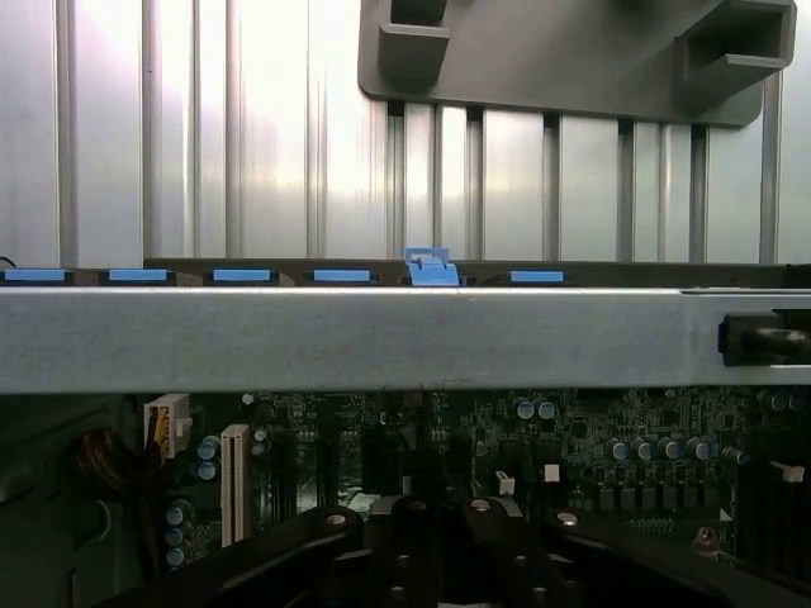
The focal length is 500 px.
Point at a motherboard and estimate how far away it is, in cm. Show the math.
Location: (649, 459)
Endpoints: (171, 480), (745, 469)
Span in pixels = √((745 - 171)² + (480 - 469)²) = 574 px
Physical span ≈ 27.4 cm
Depth = focal length · physical span / span in pixels = 500 · 27.4 / 574 = 23.9 cm
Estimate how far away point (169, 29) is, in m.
0.238
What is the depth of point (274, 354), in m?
0.080
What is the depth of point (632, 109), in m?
0.253
